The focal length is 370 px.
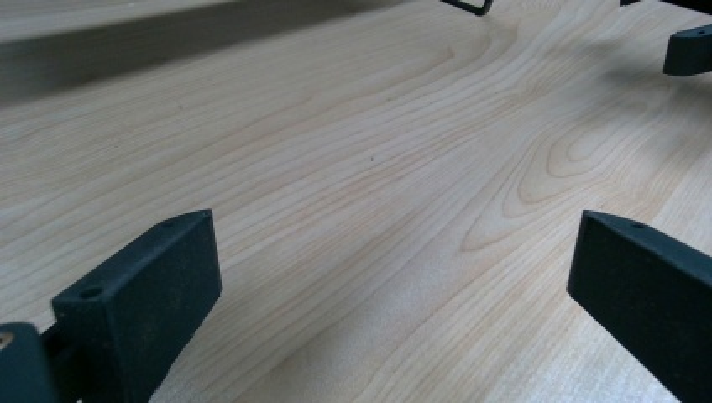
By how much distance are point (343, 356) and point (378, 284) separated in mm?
29

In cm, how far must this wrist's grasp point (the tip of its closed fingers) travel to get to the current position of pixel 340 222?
4.2

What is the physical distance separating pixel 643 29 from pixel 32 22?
48.5 centimetres

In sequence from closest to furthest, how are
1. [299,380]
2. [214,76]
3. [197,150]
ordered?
[299,380]
[197,150]
[214,76]

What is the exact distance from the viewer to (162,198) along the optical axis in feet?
0.507

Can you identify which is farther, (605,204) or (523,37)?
(523,37)

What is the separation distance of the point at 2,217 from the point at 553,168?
248 millimetres

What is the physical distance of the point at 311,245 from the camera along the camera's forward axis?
143 millimetres

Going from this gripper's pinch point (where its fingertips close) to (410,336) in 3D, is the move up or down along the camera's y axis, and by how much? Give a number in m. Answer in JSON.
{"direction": "down", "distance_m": 0.038}

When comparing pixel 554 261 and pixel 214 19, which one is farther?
pixel 214 19

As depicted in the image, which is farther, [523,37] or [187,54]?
[523,37]

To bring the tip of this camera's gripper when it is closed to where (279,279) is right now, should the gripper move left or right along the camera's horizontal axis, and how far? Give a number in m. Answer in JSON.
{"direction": "left", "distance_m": 0.038}

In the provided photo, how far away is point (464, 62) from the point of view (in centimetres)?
25.8

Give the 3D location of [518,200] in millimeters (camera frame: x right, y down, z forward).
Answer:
(76, -1, 170)

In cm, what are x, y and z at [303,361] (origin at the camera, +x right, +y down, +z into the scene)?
(-1.7, 5.1, 11.5)

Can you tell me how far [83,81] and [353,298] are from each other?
201 millimetres

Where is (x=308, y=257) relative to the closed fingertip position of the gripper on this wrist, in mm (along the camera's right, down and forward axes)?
(-28, 14, 26)

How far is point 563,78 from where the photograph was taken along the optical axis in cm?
25.6

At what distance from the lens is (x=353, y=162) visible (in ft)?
0.585

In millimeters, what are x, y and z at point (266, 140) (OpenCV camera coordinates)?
(-45, -31, 184)

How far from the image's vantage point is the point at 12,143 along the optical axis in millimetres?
170

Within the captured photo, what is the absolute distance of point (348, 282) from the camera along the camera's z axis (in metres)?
0.134

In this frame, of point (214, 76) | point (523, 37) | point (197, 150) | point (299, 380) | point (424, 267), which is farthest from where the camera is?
point (523, 37)

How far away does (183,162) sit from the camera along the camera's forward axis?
0.557 ft

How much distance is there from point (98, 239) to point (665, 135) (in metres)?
0.302

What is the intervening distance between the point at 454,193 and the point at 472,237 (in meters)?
0.025

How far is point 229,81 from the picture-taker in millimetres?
216
